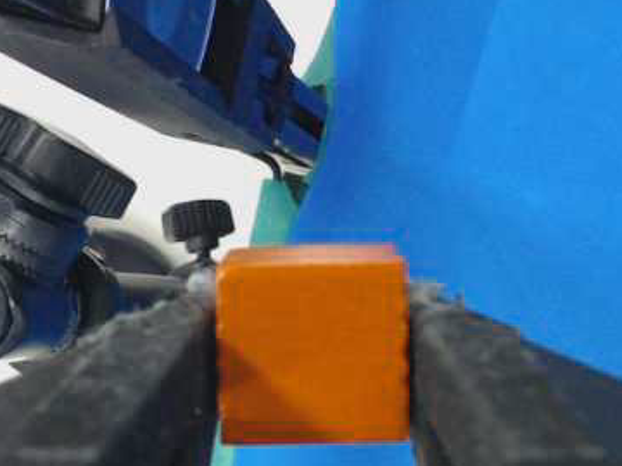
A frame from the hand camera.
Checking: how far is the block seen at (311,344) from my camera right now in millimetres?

Maybe 133 mm.

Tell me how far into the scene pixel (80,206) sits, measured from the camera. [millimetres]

282 mm.

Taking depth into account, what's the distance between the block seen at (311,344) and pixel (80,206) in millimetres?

It's about 161 mm.

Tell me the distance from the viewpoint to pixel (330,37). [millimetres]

Roughly 402 mm from the viewpoint.

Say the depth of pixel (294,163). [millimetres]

It's about 373 mm away.

